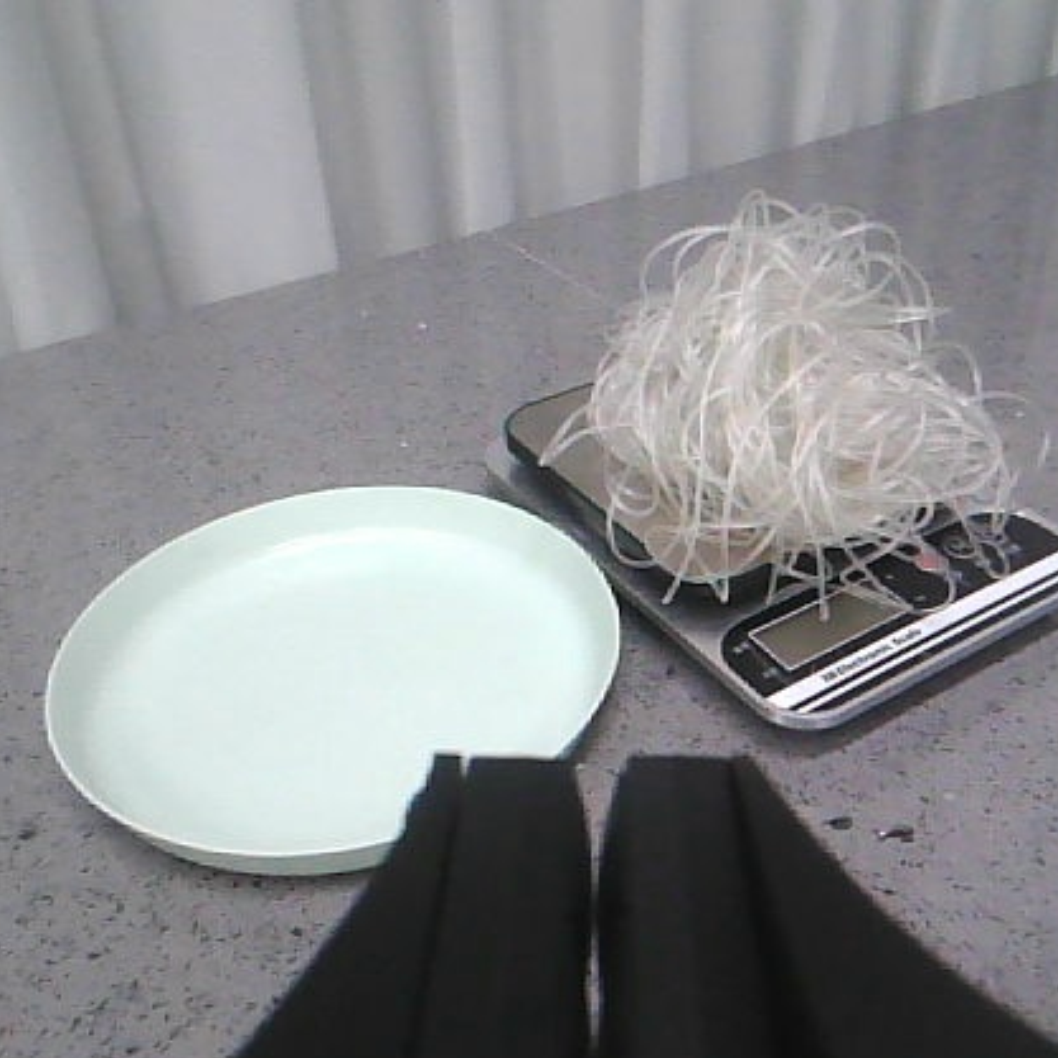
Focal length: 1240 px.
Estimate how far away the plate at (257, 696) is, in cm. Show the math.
True size ≈ 18.0 cm
Opposite edges: (96, 806), (560, 533)
Size in pixels = sqrt((560 - 96)^2 + (806 - 533)^2) = 538 px
Distance from the camera = focal length * true size / size in pixels = 1240 * 18.0 / 538 = 41.5 cm
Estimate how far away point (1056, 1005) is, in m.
0.32
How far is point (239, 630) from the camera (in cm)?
44.3
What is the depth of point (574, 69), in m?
0.79
